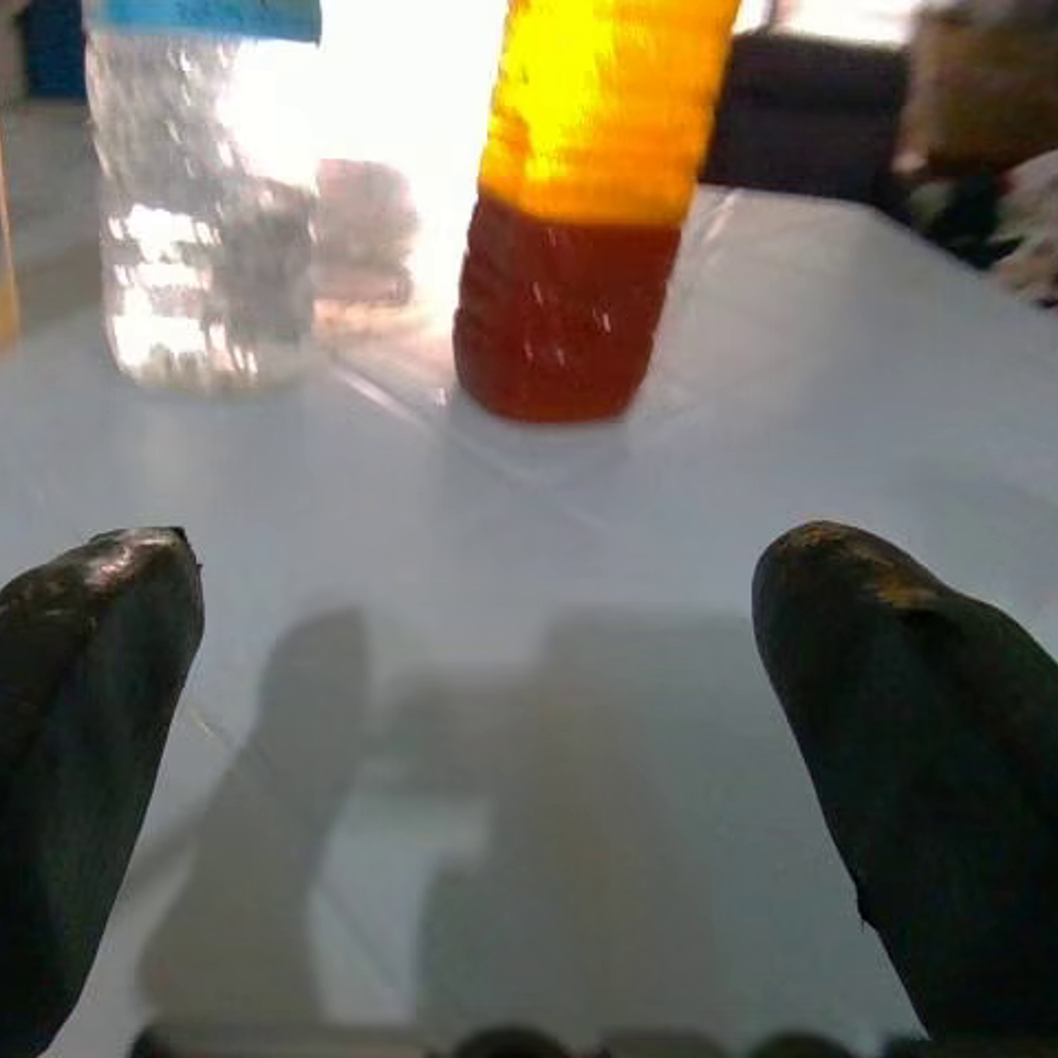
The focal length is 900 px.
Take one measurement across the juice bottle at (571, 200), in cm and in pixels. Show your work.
Physical span ≈ 5.6 cm
Edge pixels: (480, 184), (682, 220)
Apparent span = √((682 - 480)² + (220 - 184)²) = 205 px
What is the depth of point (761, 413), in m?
0.286
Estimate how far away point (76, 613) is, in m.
0.074
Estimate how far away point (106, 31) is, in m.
0.217
